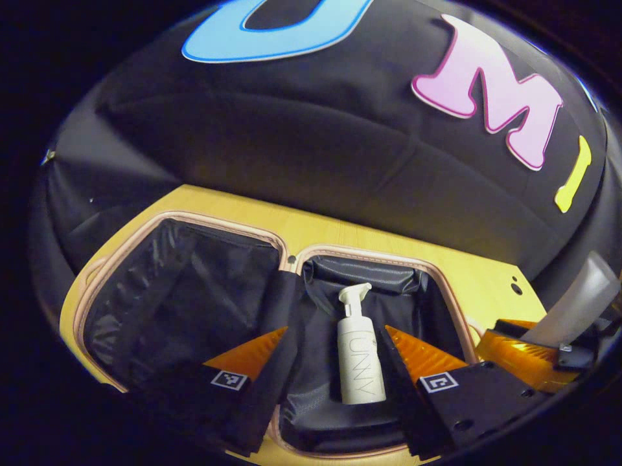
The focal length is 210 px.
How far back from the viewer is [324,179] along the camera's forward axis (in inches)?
14.34

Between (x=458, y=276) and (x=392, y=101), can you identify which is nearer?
(x=392, y=101)

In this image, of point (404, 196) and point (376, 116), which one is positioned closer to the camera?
point (376, 116)

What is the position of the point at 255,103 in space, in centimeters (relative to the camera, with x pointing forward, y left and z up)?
(25.3, 9.4, 22.0)

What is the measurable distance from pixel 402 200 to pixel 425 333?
0.274 meters

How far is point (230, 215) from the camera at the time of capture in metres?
0.425

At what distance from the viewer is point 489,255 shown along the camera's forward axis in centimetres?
45.2

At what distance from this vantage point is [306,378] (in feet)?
0.557

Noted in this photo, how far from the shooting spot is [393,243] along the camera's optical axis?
0.436 m

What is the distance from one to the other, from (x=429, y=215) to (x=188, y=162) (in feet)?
1.789

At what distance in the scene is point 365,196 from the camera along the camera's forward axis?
1.246 feet

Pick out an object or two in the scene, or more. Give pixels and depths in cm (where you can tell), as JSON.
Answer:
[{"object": "white pump bottle", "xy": [361, 359]}, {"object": "suitcase", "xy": [218, 224], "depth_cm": 29.6}, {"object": "tube", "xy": [573, 304]}]

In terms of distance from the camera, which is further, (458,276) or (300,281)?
(458,276)

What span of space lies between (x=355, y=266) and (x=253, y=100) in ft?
1.056

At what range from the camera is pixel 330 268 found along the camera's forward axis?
284mm

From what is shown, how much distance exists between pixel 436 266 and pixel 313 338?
20.5 cm

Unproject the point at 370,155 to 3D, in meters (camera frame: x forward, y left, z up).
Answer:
(0.307, -0.091, 0.142)

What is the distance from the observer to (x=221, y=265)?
24.9cm
